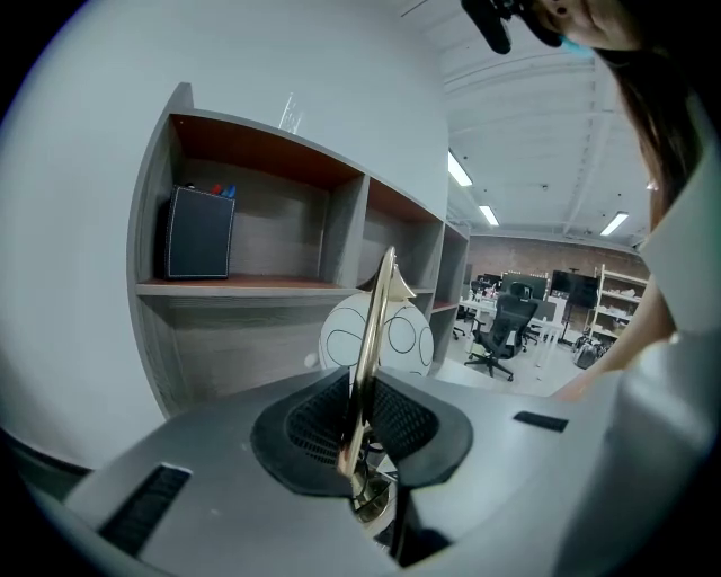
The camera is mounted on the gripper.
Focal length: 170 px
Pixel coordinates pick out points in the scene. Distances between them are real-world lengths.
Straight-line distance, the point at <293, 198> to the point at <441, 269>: 64 centimetres.
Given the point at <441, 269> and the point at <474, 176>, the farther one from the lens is the point at <474, 176>.
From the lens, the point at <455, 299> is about 66 centimetres away.
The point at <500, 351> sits 146 centimetres from the camera.
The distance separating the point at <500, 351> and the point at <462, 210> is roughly 366 centimetres.
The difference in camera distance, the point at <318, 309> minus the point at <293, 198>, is 9 centimetres.
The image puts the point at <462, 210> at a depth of 375 centimetres.
